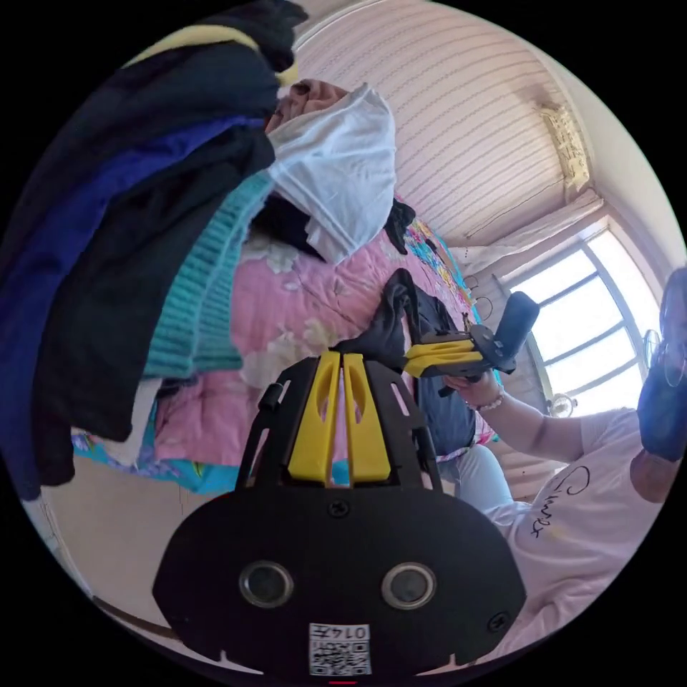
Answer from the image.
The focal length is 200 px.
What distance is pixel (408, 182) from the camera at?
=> about 149.7 cm
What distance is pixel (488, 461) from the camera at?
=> about 66.3 cm
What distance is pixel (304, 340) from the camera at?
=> about 29.6 cm
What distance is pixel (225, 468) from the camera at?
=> about 19.5 cm
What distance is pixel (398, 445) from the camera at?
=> about 6.8 cm
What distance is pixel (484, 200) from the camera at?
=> about 153.3 cm
